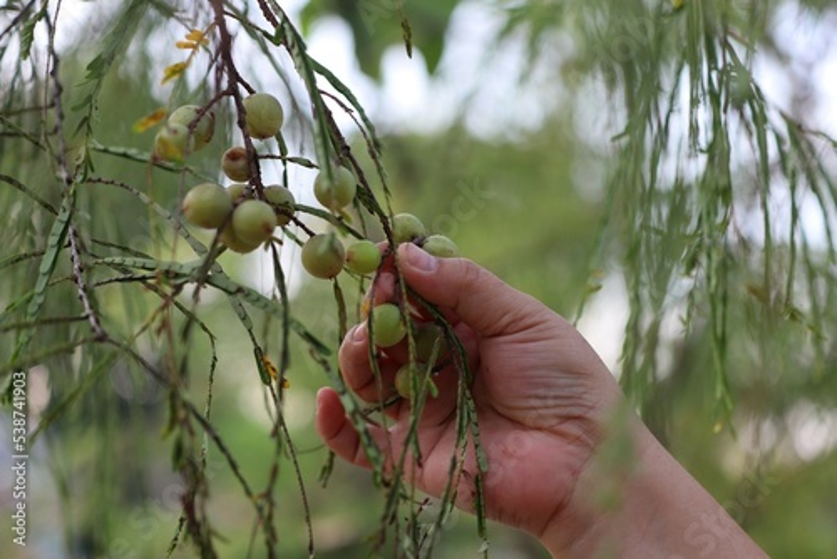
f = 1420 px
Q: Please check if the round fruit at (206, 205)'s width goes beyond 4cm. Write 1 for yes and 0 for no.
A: 0
